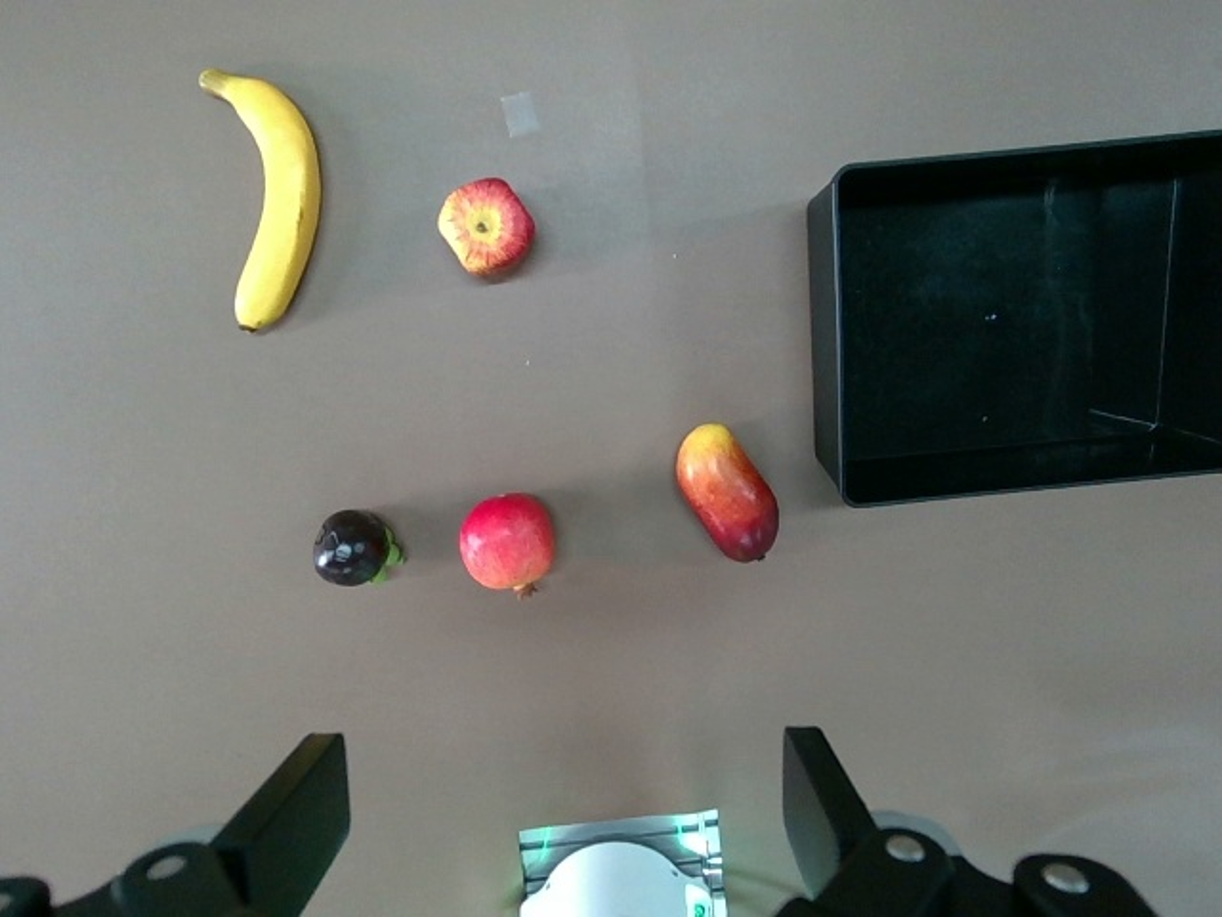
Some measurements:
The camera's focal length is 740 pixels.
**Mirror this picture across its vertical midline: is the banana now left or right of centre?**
Right.

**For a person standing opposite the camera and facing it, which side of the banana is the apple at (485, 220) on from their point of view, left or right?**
Left.

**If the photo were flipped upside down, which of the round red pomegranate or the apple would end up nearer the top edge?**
The round red pomegranate.

